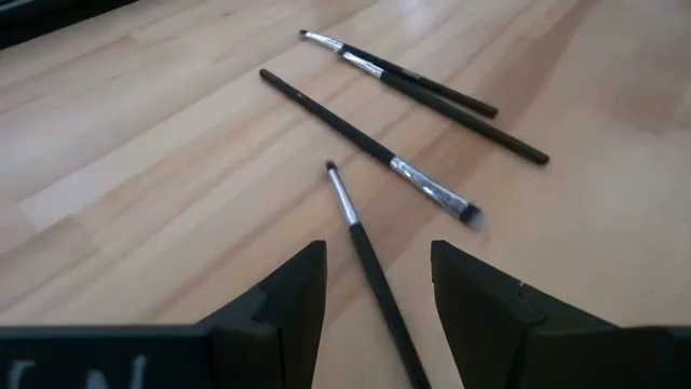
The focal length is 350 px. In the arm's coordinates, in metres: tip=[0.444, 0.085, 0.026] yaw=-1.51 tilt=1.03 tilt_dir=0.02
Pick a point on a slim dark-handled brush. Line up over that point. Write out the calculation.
Slim dark-handled brush: pixel (362, 254)
Spot straight below the gripper: (370, 298)
Error right in the image ≈ -0.003 m
Error up in the image ≈ 0.017 m
Image right, in the arm's axes = (cos(yaw), sin(yaw)) = (cos(-1.51), sin(-1.51)) = (0.061, -0.998)
Image up, in the arm's axes = (-sin(yaw), cos(yaw)) = (0.998, 0.061)
Move = error right × image right + error up × image up = -0.003 × (0.061, -0.998) + 0.017 × (0.998, 0.061) = (0.017, 0.004) m
Target = tip + move = (0.444, 0.085) + (0.017, 0.004) = (0.461, 0.089) m
Distance to move = √(0.017² + 0.004²) = 0.017 m
Lined up before moving (within 0.02 m)? 0.017 < 0.02, so yes
